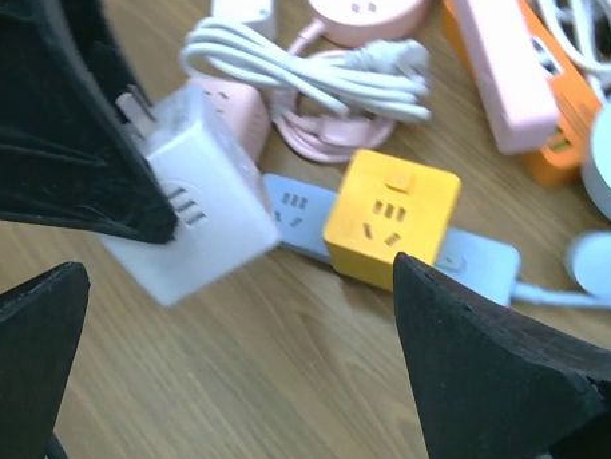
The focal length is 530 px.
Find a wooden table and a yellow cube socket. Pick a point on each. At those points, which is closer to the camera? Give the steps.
Wooden table: at (266, 412), depth ≈ 33.9 cm
Yellow cube socket: at (391, 214), depth ≈ 27.9 cm
Depths: 27.9 < 33.9
Answer: yellow cube socket
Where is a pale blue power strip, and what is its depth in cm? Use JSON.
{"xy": [293, 209], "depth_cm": 35.7}
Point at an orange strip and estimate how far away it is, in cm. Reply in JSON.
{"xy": [578, 115], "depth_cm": 33.2}
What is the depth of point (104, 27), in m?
0.226
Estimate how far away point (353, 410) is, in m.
0.328
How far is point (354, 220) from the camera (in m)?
0.282
